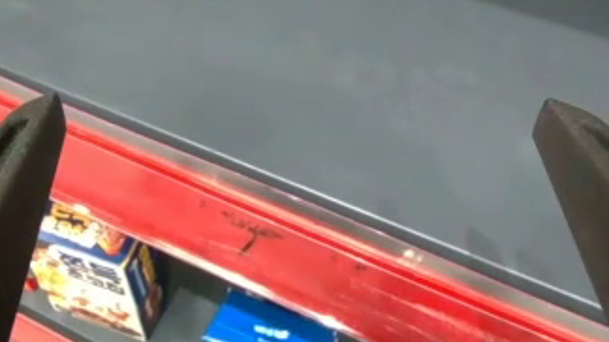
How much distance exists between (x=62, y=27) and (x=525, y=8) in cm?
24.0

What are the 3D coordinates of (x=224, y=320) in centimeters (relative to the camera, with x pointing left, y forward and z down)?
(6.1, 47.2, 11.3)

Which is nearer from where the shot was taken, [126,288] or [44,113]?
[44,113]

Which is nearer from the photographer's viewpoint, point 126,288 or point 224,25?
point 224,25

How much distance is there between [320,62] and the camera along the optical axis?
295mm

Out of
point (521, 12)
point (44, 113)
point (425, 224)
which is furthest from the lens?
point (521, 12)

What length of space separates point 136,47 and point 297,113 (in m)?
0.085

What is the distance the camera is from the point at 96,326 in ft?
1.898

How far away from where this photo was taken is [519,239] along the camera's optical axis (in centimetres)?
25.4

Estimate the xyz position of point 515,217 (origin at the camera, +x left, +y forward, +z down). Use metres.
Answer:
(-0.086, 0.260, 0.018)

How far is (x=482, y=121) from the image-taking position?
28.5 centimetres

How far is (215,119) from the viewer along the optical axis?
0.269 metres

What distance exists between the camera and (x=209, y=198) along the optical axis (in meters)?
0.266

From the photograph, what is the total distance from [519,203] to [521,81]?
7.0 centimetres

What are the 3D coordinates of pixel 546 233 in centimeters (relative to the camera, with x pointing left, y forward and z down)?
(-9.6, 25.6, 2.5)

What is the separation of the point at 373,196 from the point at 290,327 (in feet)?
0.804

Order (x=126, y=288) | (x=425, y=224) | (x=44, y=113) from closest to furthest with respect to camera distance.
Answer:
(x=44, y=113) → (x=425, y=224) → (x=126, y=288)

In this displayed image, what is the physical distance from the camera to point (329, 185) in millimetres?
258

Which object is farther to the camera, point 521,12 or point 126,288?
point 126,288

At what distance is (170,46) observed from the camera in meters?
0.290

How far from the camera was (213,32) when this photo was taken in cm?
29.7

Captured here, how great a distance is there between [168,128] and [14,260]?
0.172 m

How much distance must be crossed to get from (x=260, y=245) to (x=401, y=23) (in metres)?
0.136
